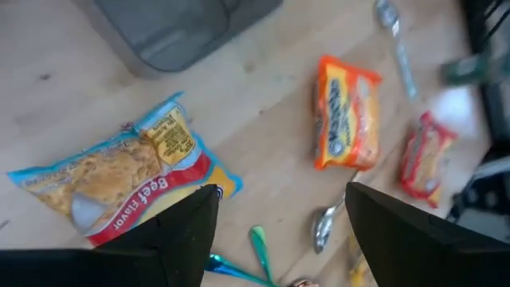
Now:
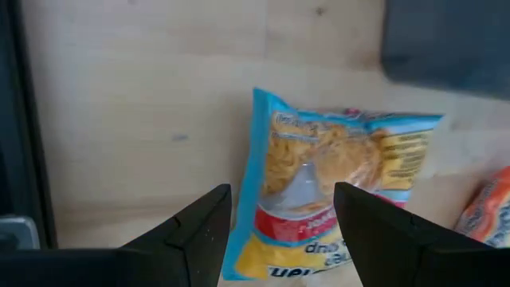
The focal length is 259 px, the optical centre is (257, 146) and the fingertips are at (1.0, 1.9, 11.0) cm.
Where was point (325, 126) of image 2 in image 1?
[75, 163]
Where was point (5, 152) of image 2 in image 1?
out of view
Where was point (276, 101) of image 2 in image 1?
[18, 174]
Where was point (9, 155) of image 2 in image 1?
out of view
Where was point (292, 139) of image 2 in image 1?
[48, 189]
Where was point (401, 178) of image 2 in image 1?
[175, 152]
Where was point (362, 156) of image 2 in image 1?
[129, 159]
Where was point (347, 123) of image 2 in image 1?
[110, 143]
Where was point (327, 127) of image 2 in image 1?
[78, 163]
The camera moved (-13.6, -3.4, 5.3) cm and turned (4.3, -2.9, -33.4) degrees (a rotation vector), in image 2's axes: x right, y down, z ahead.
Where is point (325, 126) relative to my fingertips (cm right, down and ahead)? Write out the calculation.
Same point in image 1: (75, 163)
Lens distortion: small
Without the rotation = (75, 163) rotated by (-4.3, 2.9, 33.4) degrees = (109, 85)
Shift in x = 109 - 325 = -216 px
Pixels from centre = 109 - 257 = -148 px
Depth = (focal length · move right - pixels from centre · move ahead) / shift = (259 · (-13.6) - (-148) · 5.3) / (-216) = (-3522.4 - (-784.4)) / (-216) = -2738 / (-216) = 12.7 cm
Right of the camera = (x - centre x) · depth / focal length = (325 - 257) · 12.7 / 259 = 3.3 cm
Down from the camera = (y - centre y) · depth / focal length = (126 - 146) · 12.7 / 259 = -1.0 cm
Offset = (right, down, depth) - fingertips = (3.3, -1.0, 12.7) - (1.0, 1.9, 11.0) = (2.3, -2.9, 1.7) cm
Between the fingers? no
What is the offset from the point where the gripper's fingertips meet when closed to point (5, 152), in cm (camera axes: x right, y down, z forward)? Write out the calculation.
Same point in image 1: out of view, so can't triangulate
Depth ≈ 10.1 cm
Right of the camera = (x - centre x) · depth / focal length = (5 - 257) · 10.1 / 259 = -9.8 cm
Down from the camera = (y - centre y) · depth / focal length = (152 - 146) · 10.1 / 259 = 0.2 cm
Offset = (right, down, depth) - fingertips = (-9.8, 0.2, 10.1) - (1.0, 1.9, 11.0) = (-10.8, -1.7, -0.9) cm
Between the fingers? no
